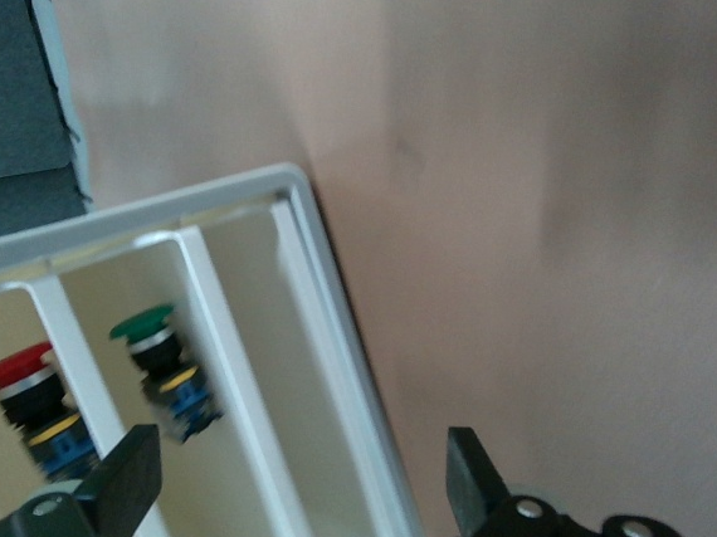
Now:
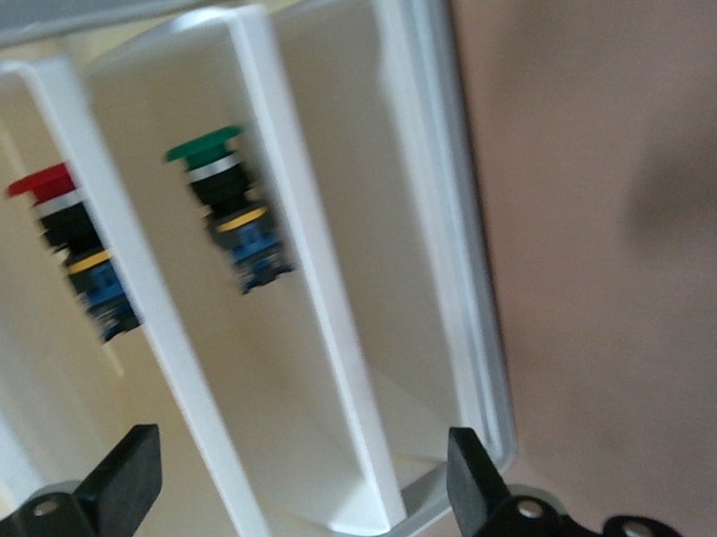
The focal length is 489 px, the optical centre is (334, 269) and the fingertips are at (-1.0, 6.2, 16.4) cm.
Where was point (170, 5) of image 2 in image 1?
[131, 232]
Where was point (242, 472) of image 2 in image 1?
out of view
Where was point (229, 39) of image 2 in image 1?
[171, 248]
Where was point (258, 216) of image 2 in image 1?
[192, 374]
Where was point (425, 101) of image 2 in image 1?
[313, 275]
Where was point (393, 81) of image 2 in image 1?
[288, 262]
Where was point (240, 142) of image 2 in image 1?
[172, 316]
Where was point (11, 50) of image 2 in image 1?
[11, 274]
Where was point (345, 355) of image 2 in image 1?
[277, 480]
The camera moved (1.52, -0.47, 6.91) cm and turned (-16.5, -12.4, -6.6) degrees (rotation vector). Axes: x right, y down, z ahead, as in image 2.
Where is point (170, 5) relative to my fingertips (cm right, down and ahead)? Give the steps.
Same point in image 1: (131, 232)
Lens distortion: small
Corrected for the turn = (131, 232) rotated by (16.5, 12.4, 6.6) degrees = (251, 72)
Disparity in x = 251 - 170 = 81 px
Pixels from centre = 251 - 334 = -83 px
Depth = (focal length * move right - pixels from centre * move ahead) / disparity = (489 * 1.52 - (-83) * 6.91) / 81 = (743.28 - (-573.53)) / 81 = 1316.81 / 81 = 16.3 cm
Right of the camera = (x - centre x) * depth / focal length = (170 - 334) * 16.3 / 489 = -5.5 cm
Down from the camera = (y - centre y) * depth / focal length = (5 - 269) * 16.3 / 489 = -8.8 cm
From the fingertips = (right, down, depth) - fingertips = (-5.5, -8.8, 16.3) - (-1.0, 6.2, 16.4) = (-4.5, -15.0, -0.1) cm
If I closed now, would that point be between the fingertips? no
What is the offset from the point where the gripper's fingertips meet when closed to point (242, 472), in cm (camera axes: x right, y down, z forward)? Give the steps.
Same point in image 1: out of view, so can't triangulate
Depth by eye ≈ 20.7 cm
Right of the camera = (x - centre x) * depth / focal length = (242 - 334) * 20.7 / 489 = -3.9 cm
Down from the camera = (y - centre y) * depth / focal length = (472 - 269) * 20.7 / 489 = 8.6 cm
From the fingertips = (right, down, depth) - fingertips = (-3.9, 8.6, 20.7) - (-1.0, 6.2, 16.4) = (-2.9, 2.4, 4.3) cm
If I closed now, would that point be between the fingertips? no
